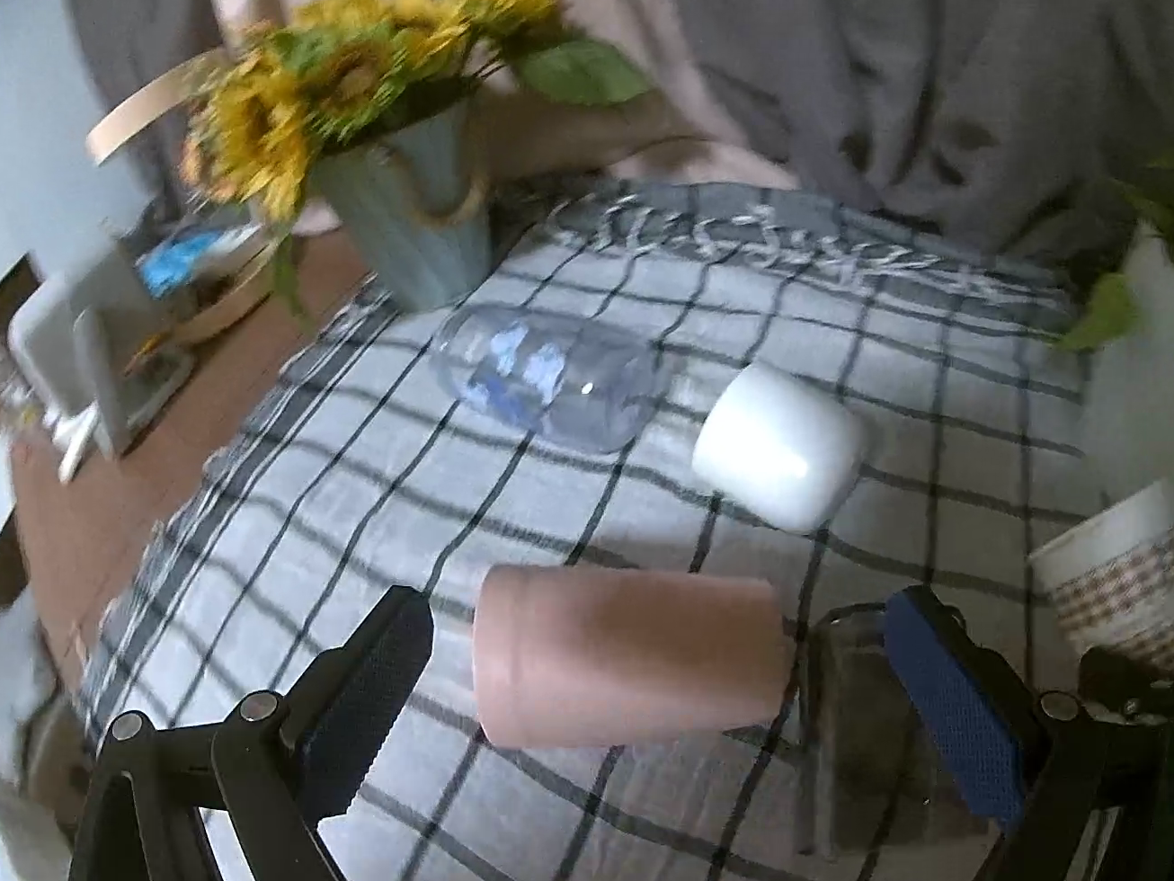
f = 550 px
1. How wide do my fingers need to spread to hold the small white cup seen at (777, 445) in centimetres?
6.9 cm
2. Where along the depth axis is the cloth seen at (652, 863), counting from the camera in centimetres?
16.8 cm
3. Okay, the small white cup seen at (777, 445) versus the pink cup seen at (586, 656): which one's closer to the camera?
the pink cup
